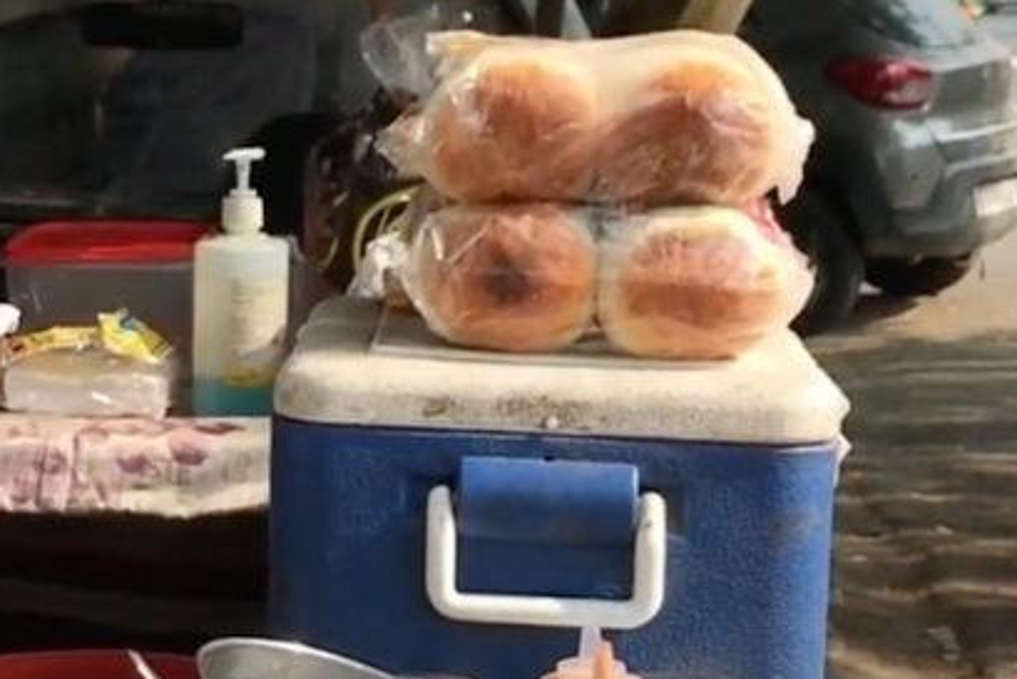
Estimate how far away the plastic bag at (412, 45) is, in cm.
365.6
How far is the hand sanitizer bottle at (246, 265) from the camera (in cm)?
360.5
